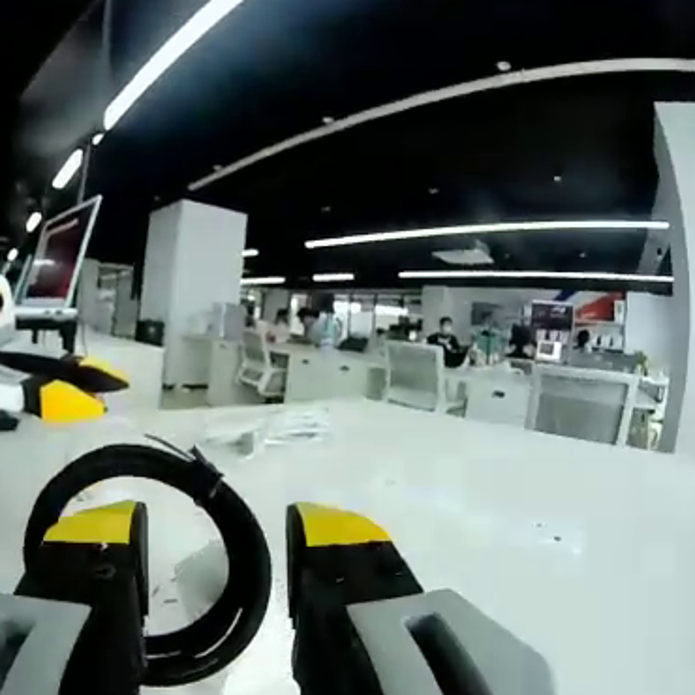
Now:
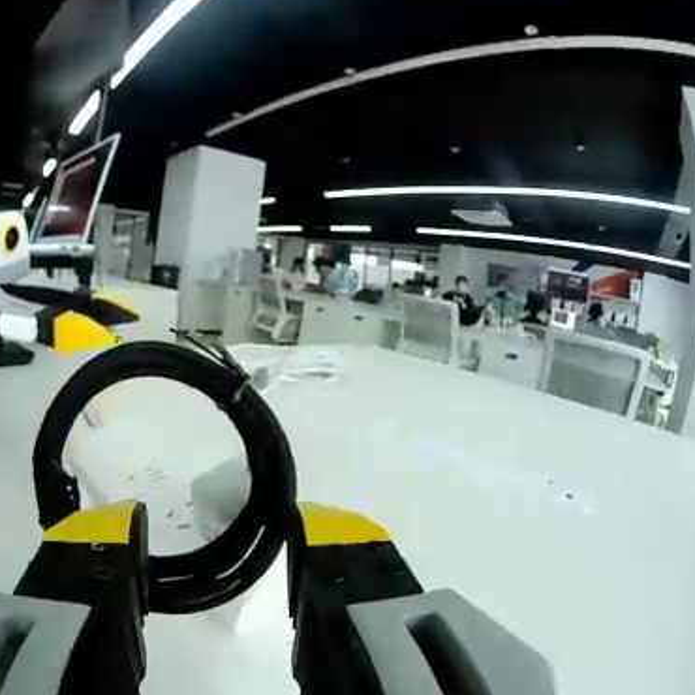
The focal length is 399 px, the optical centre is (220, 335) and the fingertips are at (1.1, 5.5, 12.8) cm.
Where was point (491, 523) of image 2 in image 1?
[480, 572]
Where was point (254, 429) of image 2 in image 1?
[230, 520]
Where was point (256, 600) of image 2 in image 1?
[240, 672]
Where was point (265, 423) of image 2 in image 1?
[241, 514]
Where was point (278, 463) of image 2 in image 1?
[255, 549]
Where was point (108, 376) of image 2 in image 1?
[88, 477]
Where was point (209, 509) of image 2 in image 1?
[193, 589]
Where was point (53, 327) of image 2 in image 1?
[39, 396]
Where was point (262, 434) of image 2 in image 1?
[238, 525]
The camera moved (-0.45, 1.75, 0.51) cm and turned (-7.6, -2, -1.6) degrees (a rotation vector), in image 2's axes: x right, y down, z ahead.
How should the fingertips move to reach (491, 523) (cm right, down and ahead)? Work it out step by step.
In image 1: (480, 572)
Lens distortion: too large to triangulate
Depth by eye ≈ 23.7 cm
Right of the camera ≈ 21.6 cm
Down from the camera ≈ 15.0 cm
From the fingertips = (right, down, depth) - fingertips = (21.6, 15.0, 23.7) - (1.1, 5.5, 12.8) = (20.5, 9.5, 10.9) cm
Between the fingers? no
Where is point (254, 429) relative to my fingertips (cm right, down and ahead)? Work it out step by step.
In image 1: (230, 520)
Lens distortion: too large to triangulate
Depth by eye ≈ 13.6 cm
Right of the camera = (x - centre x) * depth / focal length = (254 - 220) * 13.6 / 399 = 1.2 cm
Down from the camera = (y - centre y) * depth / focal length = (429 - 335) * 13.6 / 399 = 3.2 cm
From the fingertips = (right, down, depth) - fingertips = (1.2, 3.2, 13.6) - (1.1, 5.5, 12.8) = (0.1, -2.3, 0.8) cm
Between the fingers? no
